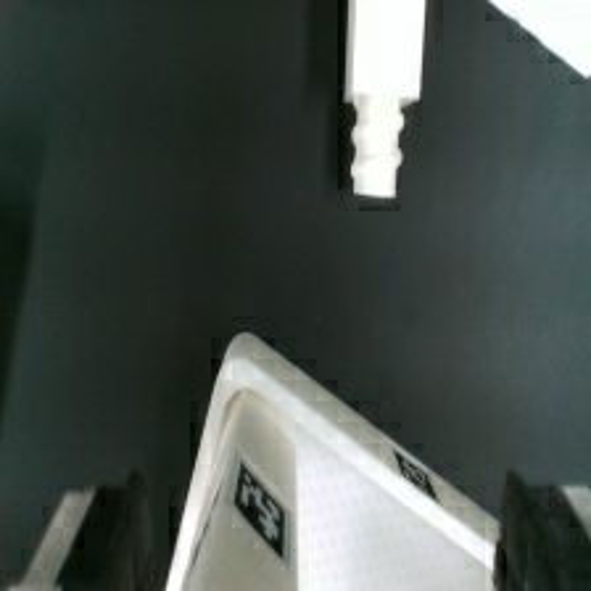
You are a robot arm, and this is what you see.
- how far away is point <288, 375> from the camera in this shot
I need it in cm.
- 21.6 centimetres
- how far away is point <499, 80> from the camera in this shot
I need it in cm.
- 21.7 centimetres
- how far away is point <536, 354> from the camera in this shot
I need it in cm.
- 23.0 centimetres
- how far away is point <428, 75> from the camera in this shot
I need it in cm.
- 21.6 centimetres
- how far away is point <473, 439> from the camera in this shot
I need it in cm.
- 23.4 centimetres
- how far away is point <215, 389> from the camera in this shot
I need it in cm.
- 21.4 centimetres
